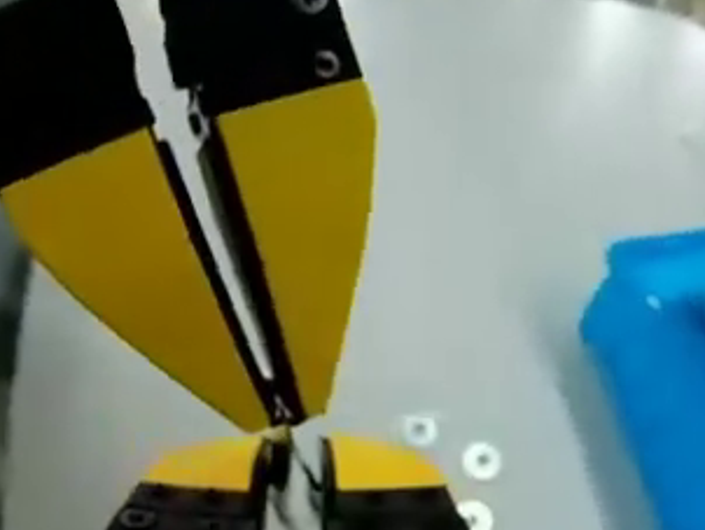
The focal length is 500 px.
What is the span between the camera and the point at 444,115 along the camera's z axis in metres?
0.374

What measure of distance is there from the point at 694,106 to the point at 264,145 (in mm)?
618

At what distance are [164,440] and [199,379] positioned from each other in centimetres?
13.7

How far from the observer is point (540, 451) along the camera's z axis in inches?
7.82

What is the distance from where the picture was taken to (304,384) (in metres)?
0.076

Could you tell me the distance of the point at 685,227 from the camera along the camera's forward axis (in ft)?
1.033

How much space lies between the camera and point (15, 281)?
0.754 feet

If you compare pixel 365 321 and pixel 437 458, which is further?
pixel 365 321

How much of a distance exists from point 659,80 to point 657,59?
9.0 centimetres

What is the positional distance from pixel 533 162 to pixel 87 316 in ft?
1.013

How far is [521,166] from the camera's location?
1.109 ft

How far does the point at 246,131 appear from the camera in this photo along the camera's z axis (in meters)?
0.061

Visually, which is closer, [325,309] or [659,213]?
[325,309]

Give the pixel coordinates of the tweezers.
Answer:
(278, 412)

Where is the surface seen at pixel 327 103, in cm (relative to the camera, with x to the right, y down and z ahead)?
(-0.3, -2.2, 6.4)

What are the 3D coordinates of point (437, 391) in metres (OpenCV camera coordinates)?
(0.039, 0.057, 0.216)

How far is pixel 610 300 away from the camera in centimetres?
21.4

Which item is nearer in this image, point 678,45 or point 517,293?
point 517,293
